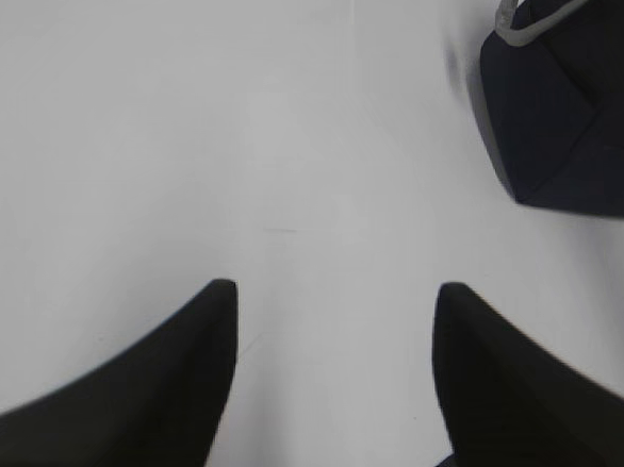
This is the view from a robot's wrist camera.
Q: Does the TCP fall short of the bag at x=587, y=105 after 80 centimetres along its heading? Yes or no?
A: No
